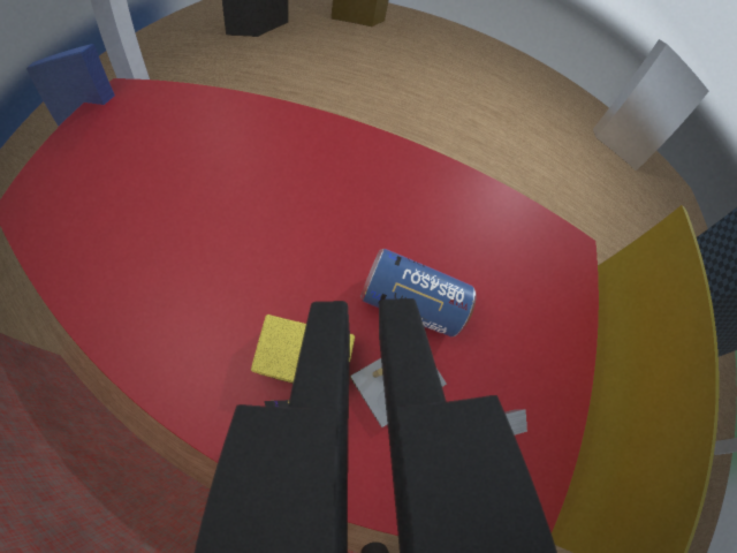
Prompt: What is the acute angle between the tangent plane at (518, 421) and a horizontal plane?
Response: 0°

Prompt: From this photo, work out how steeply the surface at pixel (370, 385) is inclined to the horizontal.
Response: 0°

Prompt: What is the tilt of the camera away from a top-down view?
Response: 25°

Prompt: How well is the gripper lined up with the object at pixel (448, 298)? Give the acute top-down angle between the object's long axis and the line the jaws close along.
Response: 23°

